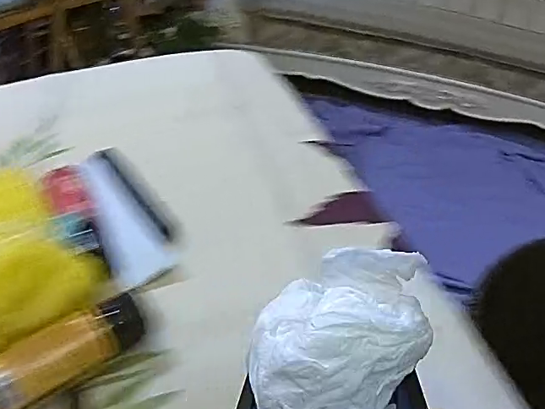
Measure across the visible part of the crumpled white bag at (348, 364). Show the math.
Real span ≈ 3.6 cm
Opposite edges: (248, 375), (423, 357)
Span in the image = √((423 - 248)² + (375 - 357)²) = 176 px
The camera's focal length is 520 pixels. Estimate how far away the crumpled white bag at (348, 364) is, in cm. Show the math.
Distance from the camera = focal length · real span / span in the image = 520 · 3.6 / 176 = 10.6 cm
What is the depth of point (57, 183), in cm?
22.8
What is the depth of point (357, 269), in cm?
10.9
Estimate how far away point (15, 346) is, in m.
0.155
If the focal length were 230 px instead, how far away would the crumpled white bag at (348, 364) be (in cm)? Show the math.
Distance from the camera = focal length · real span / span in the image = 230 · 3.6 / 176 = 4.7 cm
